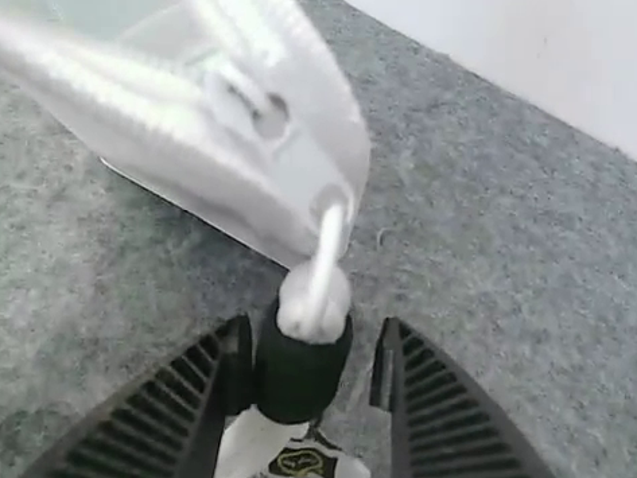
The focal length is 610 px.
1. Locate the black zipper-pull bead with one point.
(300, 376)
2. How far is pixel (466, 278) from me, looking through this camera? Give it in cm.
It's 30.1 cm away.
